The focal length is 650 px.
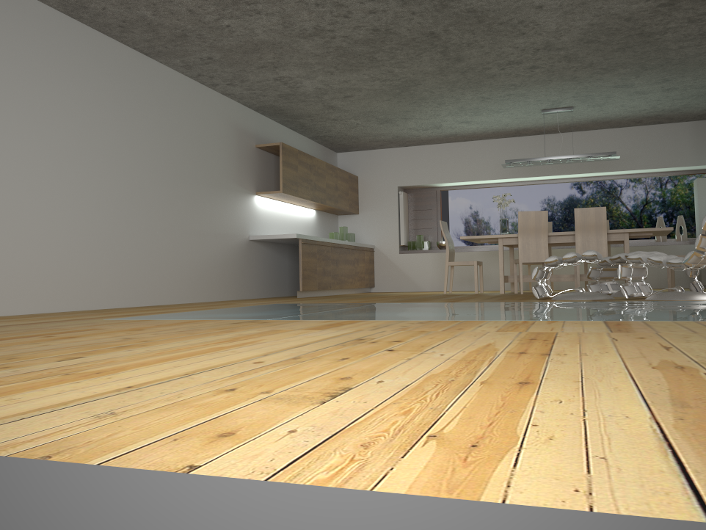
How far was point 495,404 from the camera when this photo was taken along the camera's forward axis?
1086 millimetres

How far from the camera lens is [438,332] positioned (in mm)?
2563

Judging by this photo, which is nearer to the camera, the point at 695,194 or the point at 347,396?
the point at 347,396

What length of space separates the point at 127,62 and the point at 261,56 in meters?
1.27

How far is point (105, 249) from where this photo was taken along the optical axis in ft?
18.7

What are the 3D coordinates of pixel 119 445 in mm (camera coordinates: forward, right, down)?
(853, -305, 235)

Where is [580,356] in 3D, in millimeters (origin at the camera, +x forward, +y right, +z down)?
(1707, 591, 237)

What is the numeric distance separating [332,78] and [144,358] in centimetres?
583

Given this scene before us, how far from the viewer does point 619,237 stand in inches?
311

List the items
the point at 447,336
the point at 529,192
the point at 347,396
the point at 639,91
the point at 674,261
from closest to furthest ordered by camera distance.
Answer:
the point at 347,396
the point at 447,336
the point at 674,261
the point at 639,91
the point at 529,192

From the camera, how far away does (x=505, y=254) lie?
1041 centimetres

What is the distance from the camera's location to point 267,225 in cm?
873

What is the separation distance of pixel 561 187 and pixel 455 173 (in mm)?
1712

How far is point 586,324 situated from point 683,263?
9.56 ft

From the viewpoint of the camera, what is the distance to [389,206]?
11047mm

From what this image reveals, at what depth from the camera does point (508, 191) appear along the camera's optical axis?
10.8m

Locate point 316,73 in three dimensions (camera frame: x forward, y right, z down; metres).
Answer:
(6.97, -0.39, -2.07)

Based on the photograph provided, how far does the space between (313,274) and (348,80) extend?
261 cm

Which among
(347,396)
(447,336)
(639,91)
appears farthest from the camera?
(639,91)

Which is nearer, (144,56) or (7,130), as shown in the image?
(7,130)

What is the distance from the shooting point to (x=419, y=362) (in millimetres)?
1647

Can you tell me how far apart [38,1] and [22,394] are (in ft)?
15.7

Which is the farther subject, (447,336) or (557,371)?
(447,336)
